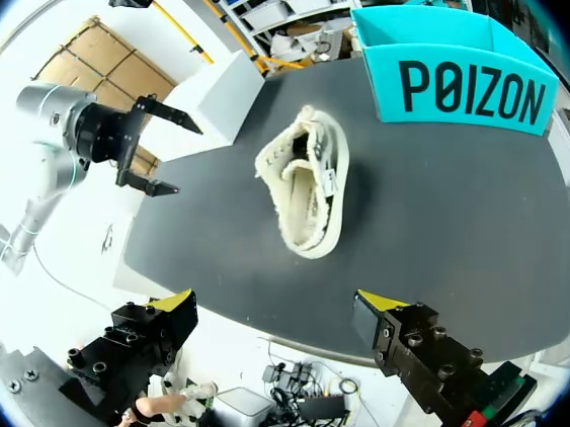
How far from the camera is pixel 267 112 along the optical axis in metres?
0.512

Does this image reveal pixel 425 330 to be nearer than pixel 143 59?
Yes

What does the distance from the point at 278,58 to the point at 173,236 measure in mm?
2485

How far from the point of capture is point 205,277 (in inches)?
14.80

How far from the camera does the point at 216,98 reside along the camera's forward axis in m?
0.449

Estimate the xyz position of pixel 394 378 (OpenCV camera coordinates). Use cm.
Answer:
(45.9, 66.7, 58.9)

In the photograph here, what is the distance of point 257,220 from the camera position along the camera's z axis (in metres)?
0.376

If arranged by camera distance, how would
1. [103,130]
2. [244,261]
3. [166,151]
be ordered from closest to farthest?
[103,130]
[244,261]
[166,151]

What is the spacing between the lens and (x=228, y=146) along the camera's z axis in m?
0.523

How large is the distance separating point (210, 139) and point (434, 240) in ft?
1.753

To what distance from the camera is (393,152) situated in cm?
30.9

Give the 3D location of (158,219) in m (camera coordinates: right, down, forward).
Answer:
(-0.371, 0.014, 0.549)

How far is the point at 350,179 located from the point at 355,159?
41 millimetres

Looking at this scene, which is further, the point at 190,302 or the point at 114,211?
the point at 114,211

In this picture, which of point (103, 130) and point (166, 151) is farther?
point (166, 151)

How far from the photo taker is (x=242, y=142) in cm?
50.2

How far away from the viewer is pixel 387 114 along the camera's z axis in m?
0.320

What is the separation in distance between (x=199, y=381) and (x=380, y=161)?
1.571m

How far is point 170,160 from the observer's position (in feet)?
2.210

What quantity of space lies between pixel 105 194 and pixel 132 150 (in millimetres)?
1364

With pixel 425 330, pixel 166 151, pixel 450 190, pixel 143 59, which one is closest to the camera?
pixel 425 330

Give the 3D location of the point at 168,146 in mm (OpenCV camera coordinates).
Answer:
(-365, -216, 581)

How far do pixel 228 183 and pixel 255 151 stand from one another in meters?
0.095
